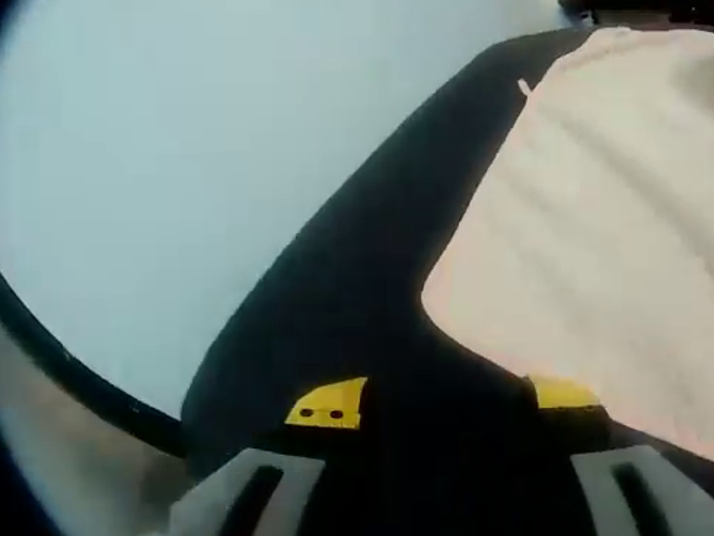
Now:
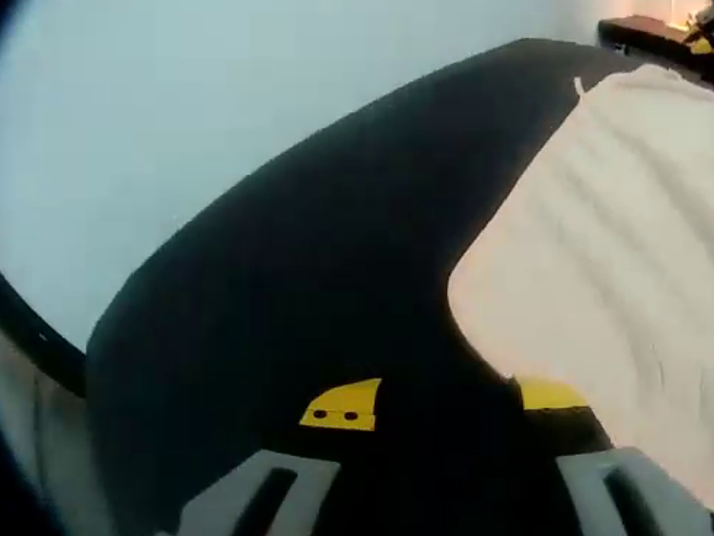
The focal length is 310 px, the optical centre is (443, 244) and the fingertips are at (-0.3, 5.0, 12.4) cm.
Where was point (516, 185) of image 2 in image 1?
[470, 203]
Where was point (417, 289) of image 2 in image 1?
[394, 303]
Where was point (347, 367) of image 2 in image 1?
[336, 371]
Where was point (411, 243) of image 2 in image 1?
[387, 268]
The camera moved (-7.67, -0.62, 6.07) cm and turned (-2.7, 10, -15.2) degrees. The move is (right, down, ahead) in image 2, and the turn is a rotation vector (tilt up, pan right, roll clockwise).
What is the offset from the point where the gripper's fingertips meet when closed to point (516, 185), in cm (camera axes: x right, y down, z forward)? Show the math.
In image 1: (470, 203)
Lens distortion: small
With the camera's turn undone = (470, 203) rotated by (2.7, -10, 15.2) degrees = (428, 190)
Parallax in x = 428 - 516 = -88 px
Pixels from centre = 428 - 443 = -15 px
Depth = (focal length * move right - pixels from centre * move ahead) / parallax = (310 * (-7.67) - (-15) * 6.07) / (-88) = (-2377.7 - (-91.05)) / (-88) = -2286.65 / (-88) = 26.0 cm
Right of the camera: about 6.3 cm
Down from the camera: about -5.1 cm
From the fingertips = (right, down, depth) - fingertips = (6.3, -5.1, 26.0) - (-0.3, 5.0, 12.4) = (6.6, -10.1, 13.6) cm
Would closing now pinch that exact spot? no
